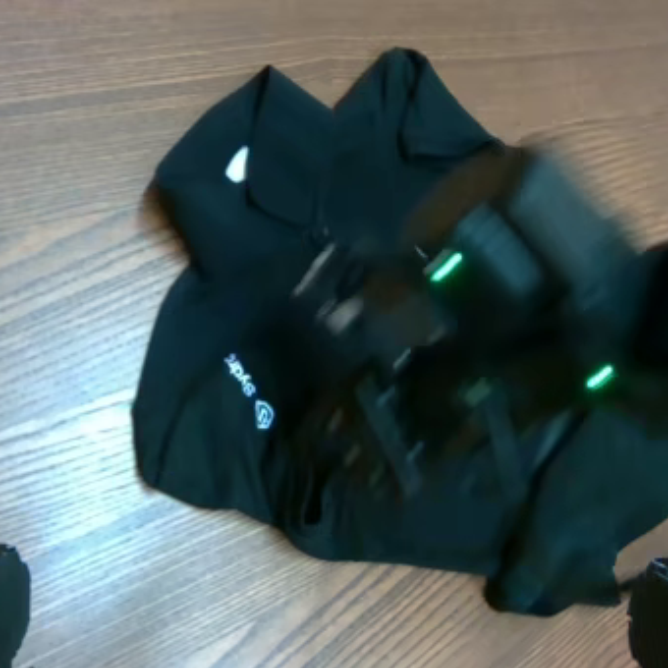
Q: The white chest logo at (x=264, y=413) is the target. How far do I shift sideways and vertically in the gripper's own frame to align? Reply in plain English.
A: The sideways and vertical offset from the gripper's axis to the white chest logo at (x=264, y=413) is 4.6 centimetres to the left and 14.8 centimetres down.
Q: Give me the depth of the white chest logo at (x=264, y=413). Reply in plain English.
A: From the lens, the white chest logo at (x=264, y=413) is about 42.3 centimetres away.
